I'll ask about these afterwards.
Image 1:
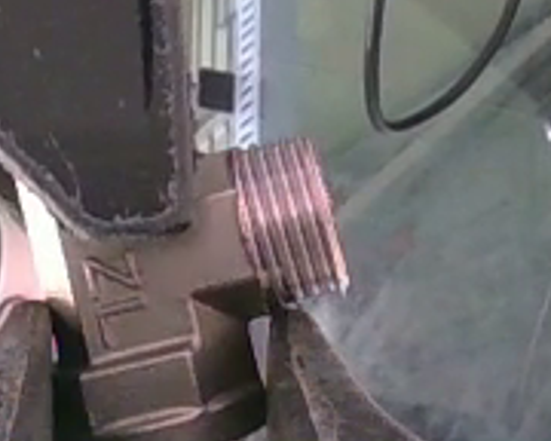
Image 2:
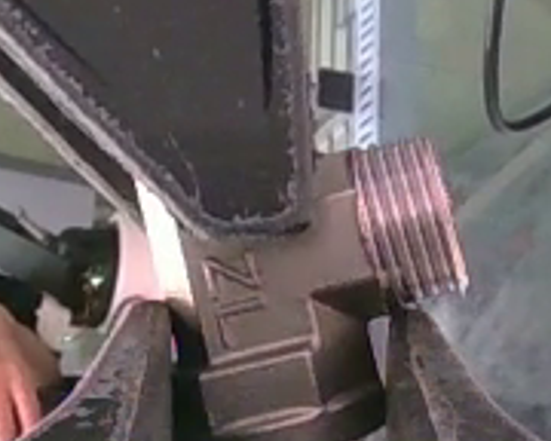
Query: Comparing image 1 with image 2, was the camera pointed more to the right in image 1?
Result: yes
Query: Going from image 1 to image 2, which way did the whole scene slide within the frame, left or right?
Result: right
